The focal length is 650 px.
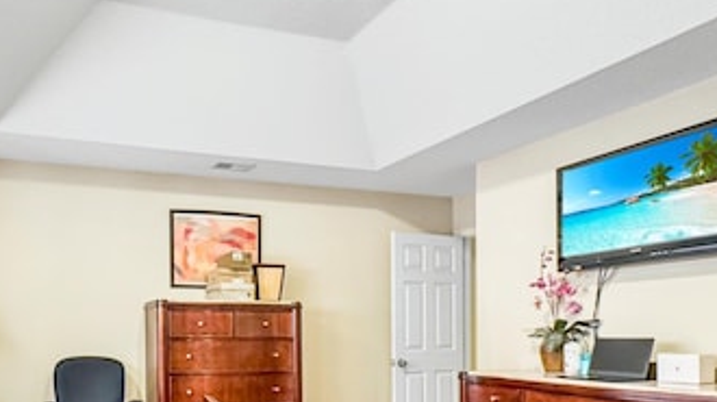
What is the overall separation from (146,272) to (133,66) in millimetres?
1646

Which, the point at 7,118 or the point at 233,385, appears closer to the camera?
the point at 7,118

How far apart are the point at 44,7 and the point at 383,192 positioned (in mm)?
3480

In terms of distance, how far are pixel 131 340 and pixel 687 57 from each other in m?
3.75

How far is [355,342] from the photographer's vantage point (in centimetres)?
547

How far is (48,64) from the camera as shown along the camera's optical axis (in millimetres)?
3473

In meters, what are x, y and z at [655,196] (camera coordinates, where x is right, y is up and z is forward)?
(1.46, 0.02, 3.54)

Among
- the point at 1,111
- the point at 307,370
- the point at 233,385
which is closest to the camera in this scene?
the point at 1,111

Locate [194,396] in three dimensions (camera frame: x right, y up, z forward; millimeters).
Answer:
(-1109, -1317, 4191)

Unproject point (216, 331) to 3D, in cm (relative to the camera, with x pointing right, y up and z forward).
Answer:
(-99, -90, 432)

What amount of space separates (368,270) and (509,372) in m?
1.78

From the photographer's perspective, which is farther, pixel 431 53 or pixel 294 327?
pixel 294 327

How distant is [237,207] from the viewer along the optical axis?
5.07 meters

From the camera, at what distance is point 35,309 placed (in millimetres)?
4200

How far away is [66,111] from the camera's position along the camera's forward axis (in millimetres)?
3614

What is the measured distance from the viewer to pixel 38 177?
432 centimetres

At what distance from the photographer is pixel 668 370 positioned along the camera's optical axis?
129 inches

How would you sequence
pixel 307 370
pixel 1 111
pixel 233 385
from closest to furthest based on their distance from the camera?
pixel 1 111 < pixel 233 385 < pixel 307 370

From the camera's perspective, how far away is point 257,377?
4.43 m

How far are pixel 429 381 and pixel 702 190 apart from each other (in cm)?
287

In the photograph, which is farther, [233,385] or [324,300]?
[324,300]

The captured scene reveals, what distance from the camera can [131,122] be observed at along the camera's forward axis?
3834 millimetres

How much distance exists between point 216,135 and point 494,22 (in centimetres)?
180
